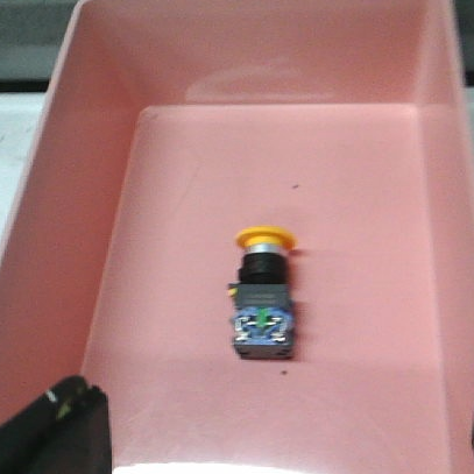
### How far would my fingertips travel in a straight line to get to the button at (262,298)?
215 mm.

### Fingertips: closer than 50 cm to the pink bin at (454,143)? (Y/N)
Y

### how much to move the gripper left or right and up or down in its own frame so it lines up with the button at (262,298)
Left 12 mm / down 68 mm.

